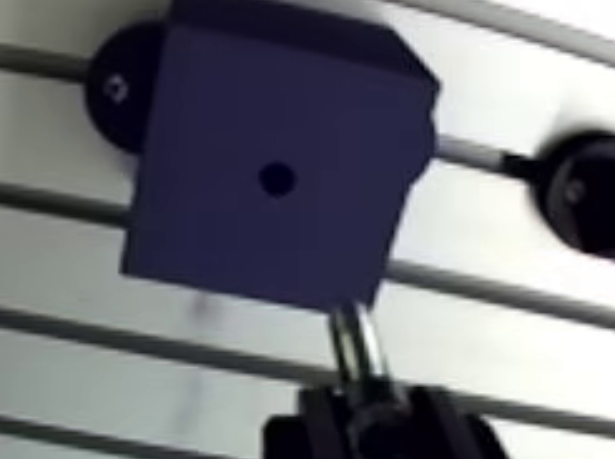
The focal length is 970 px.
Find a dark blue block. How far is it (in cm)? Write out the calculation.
Pixel: (287, 136)
Edges: (149, 127), (413, 178)
Span in pixels = sqrt((413 - 149)**2 + (178 - 127)**2) = 269 px
Actual span ~ 7.3 cm
Depth = focal length * actual span / span in pixels = 970 * 7.3 / 269 = 26.3 cm
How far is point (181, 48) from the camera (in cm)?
24.3
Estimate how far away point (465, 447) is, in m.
0.152
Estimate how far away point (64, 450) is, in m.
0.393
